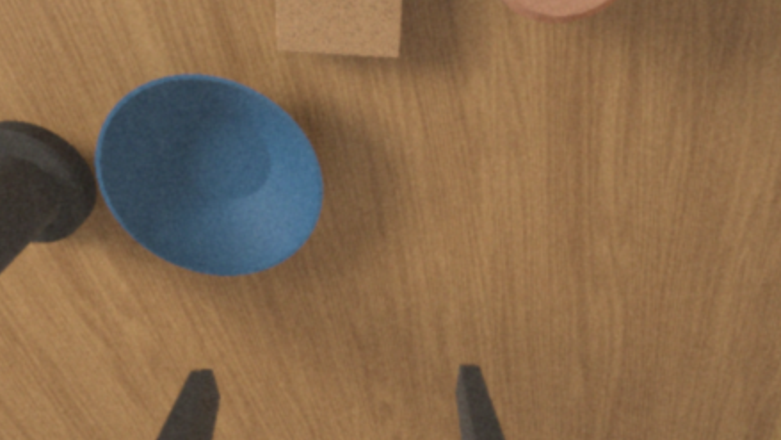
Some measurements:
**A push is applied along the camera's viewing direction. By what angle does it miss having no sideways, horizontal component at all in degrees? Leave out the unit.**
30

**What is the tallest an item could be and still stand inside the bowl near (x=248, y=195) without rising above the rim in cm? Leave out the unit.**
4.1

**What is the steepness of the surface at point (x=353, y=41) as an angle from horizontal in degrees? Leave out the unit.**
0

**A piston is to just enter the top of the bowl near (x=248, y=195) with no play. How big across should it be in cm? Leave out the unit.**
14.0

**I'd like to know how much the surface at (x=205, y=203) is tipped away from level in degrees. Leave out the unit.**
39

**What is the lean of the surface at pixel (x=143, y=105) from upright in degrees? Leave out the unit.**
38

